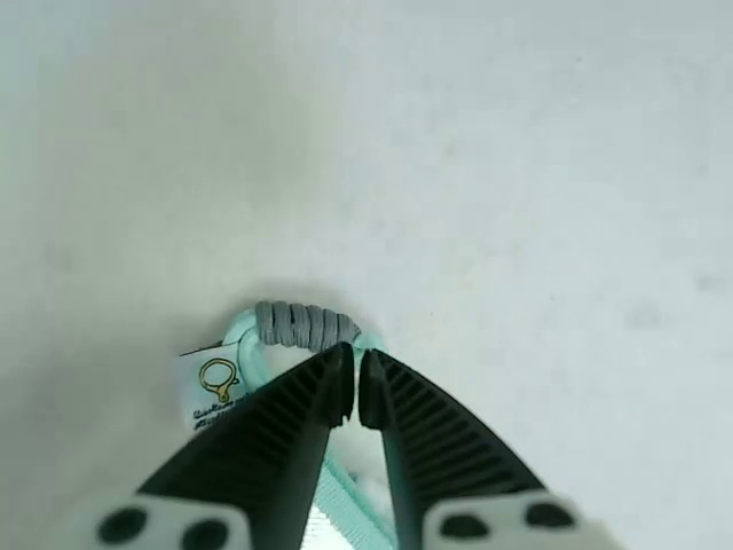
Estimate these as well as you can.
<question>Checking: how far is the spot at column 99, row 433 from my camera right now, in millimeters? No need to be exact. Leave out the unit.</question>
<answer>197</answer>
<question>From where this photo was taken, how far away is the spot at column 573, row 276, in millimeters? No need to be exact. Leave out the unit.</question>
<answer>221</answer>
<question>how far between the spot at column 447, row 73 and the spot at column 356, row 505
Use millimeters. No need to be exact. Leave out the unit.</question>
<answer>169</answer>
<question>distance from camera to the spot at column 478, row 457, in millimeters? No need to be exact. Leave out the unit.</question>
<answer>91</answer>
<question>Estimate how far from the lens the spot at column 442, row 193 is. Use millimeters. No need to be exact. Leave out the unit.</question>
<answer>211</answer>
<question>I need to know if the spot at column 447, row 73 is closer than 99 mm to the camera. (Y/N)</question>
<answer>N</answer>
<question>Based on this photo, what's the distance between the spot at column 573, row 276 and the spot at column 478, row 457, in millimeters? No need to be exact. Leave out the unit.</question>
<answer>149</answer>
